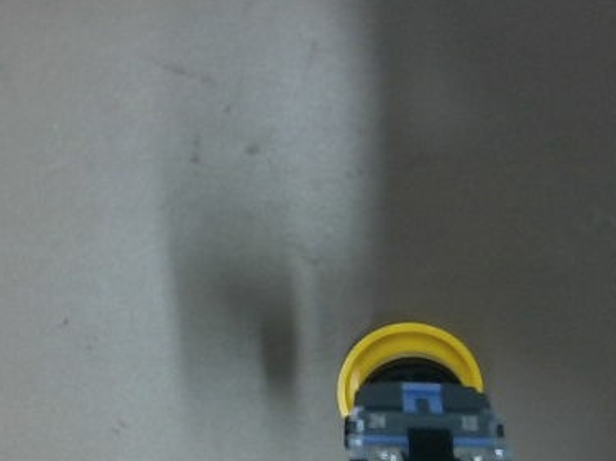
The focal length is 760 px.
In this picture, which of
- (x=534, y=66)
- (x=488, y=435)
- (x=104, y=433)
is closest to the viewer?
(x=488, y=435)

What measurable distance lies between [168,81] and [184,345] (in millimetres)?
69

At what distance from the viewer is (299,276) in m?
0.203

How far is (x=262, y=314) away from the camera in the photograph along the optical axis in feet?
0.675

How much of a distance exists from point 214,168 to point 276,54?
32mm

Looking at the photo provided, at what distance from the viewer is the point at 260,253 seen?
0.203m

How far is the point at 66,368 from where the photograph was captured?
212 mm

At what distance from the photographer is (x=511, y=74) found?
191 mm

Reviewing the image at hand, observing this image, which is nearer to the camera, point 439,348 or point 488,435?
point 488,435

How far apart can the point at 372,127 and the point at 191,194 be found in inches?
1.95

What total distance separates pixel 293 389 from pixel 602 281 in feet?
0.292

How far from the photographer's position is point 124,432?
214 mm

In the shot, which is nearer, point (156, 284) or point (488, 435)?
point (488, 435)

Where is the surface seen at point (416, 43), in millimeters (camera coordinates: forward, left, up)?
(192, -27, 46)

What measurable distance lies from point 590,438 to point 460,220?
7.3cm

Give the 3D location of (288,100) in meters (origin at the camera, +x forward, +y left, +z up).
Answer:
(0.196, 0.005, 0.032)

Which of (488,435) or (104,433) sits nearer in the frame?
(488,435)

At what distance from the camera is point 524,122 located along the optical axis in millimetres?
192

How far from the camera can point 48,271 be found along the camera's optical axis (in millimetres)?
208

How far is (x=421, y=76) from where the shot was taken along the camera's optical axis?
19.3 cm

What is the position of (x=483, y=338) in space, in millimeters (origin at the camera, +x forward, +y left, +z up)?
(202, -48, -29)

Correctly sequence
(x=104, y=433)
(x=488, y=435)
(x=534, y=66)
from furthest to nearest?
(x=104, y=433) > (x=534, y=66) > (x=488, y=435)

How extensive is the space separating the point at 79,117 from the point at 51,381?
7.2cm
